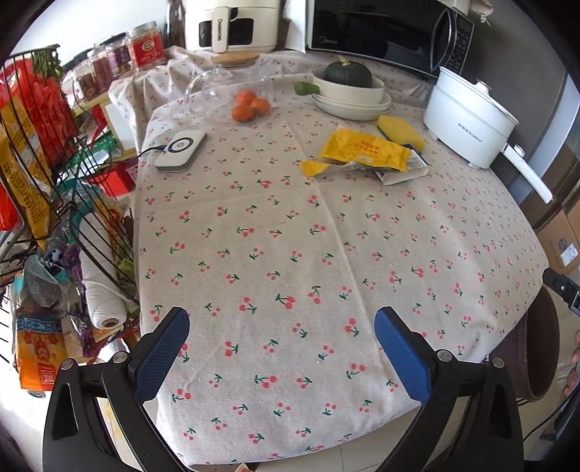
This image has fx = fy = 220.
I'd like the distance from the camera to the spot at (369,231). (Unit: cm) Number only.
25.4
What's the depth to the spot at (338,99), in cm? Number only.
35.7
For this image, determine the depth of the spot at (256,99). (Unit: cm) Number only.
37.2
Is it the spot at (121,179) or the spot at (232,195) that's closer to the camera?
spot at (232,195)
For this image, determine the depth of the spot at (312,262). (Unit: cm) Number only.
23.0
